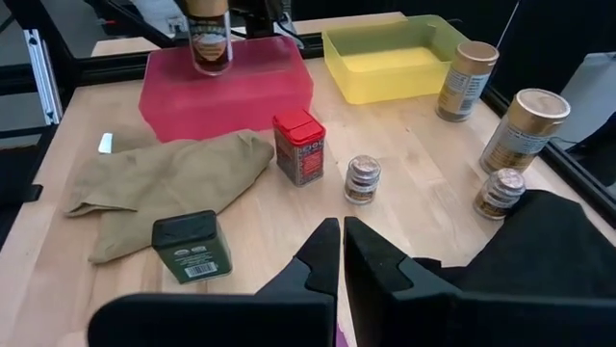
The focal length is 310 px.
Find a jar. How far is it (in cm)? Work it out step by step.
Location: (362, 173)
Endpoints: (357, 203), (367, 155)
Span in pixels = √((367 − 357)² + (203 − 155)²) = 49 px
True span ≈ 6.3 cm
Depth = focal length × true span ÷ span in pixels = 310 × 6.3 ÷ 49 = 39.9 cm
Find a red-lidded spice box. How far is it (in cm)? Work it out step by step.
Location: (298, 129)
Endpoints: (297, 111), (304, 184)
Span in pixels = √((304 − 297)² + (184 − 111)²) = 73 px
True span ≈ 9.6 cm
Depth = focal length × true span ÷ span in pixels = 310 × 9.6 ÷ 73 = 40.8 cm
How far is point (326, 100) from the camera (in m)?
0.557
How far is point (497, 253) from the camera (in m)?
0.306
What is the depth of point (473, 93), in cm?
47.6
